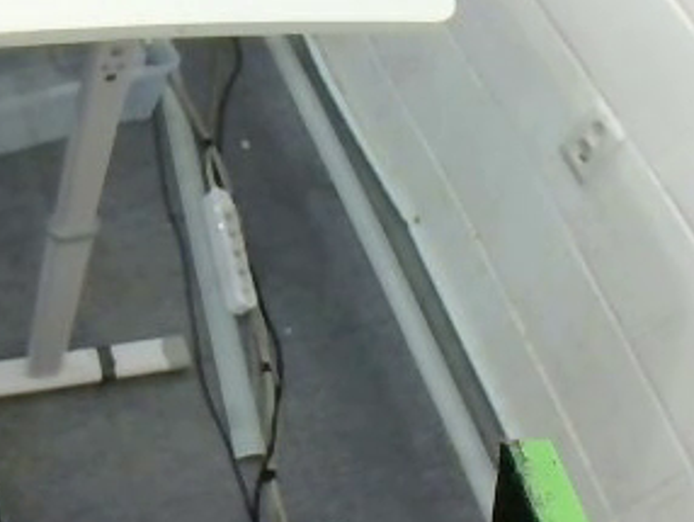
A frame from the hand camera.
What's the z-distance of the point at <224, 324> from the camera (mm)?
1575
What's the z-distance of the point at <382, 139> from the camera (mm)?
1867
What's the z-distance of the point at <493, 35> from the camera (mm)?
1506
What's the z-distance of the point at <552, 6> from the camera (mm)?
1369
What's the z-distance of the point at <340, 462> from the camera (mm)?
1535
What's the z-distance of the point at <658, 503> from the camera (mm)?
1326
